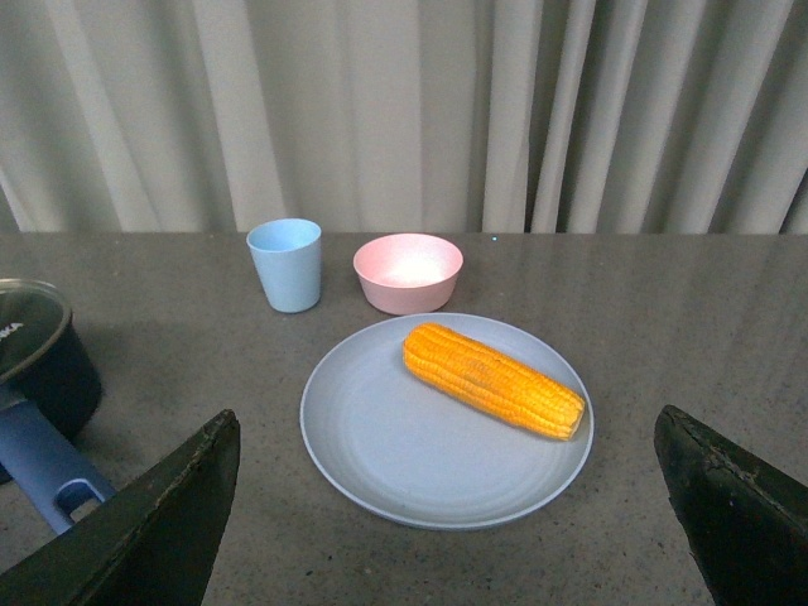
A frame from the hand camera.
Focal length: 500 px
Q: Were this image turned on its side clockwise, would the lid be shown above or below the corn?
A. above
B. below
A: A
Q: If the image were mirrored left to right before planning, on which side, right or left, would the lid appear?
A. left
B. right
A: B
